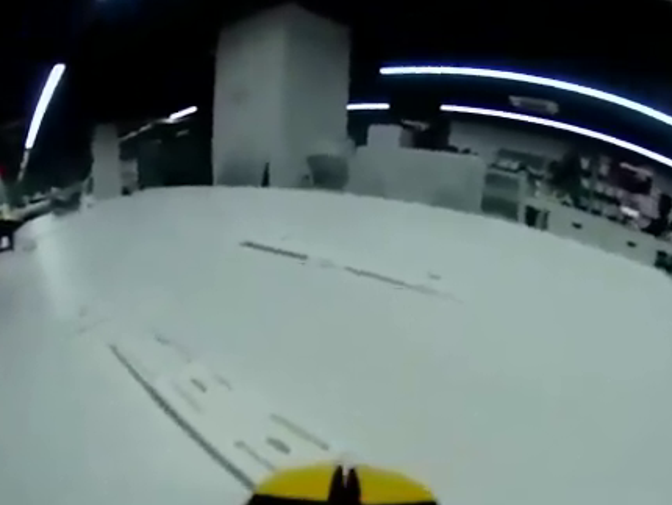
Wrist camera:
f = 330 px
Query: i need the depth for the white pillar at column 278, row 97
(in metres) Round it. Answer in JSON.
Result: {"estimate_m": 2.74}
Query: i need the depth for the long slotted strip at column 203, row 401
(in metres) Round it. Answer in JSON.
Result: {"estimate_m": 0.15}
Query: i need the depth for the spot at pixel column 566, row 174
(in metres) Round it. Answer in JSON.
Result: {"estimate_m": 3.51}
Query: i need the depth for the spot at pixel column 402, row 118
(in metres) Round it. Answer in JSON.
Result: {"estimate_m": 4.29}
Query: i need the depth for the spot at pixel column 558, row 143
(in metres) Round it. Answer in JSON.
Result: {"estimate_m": 3.52}
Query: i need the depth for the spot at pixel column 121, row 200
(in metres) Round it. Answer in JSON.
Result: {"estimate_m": 1.07}
